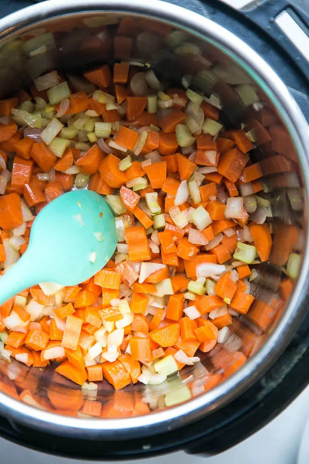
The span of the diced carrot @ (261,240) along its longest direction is 2.4 cm.
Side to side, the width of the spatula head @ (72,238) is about 5.4 cm.
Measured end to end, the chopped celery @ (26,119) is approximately 2.1 cm.
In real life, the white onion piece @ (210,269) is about 2.0 cm long.
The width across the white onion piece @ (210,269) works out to 0.9 cm.
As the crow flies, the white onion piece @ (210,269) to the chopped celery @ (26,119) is 15.6 cm.
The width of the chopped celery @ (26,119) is 0.9 cm.
